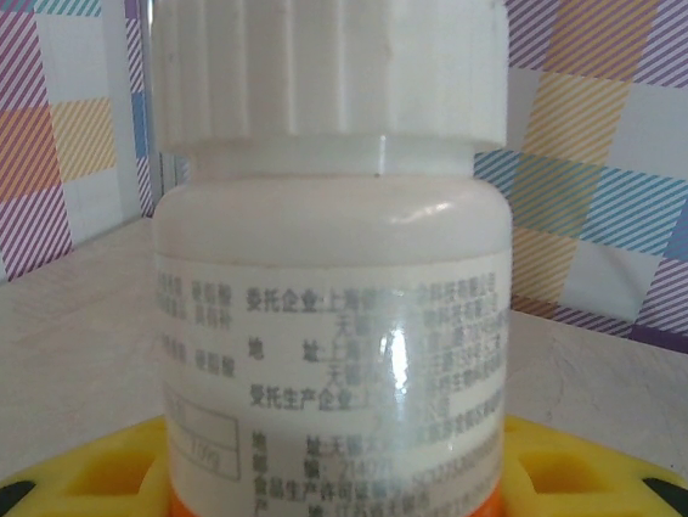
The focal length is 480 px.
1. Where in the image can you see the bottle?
(327, 260)
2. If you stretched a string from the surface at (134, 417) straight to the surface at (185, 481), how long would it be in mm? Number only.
331
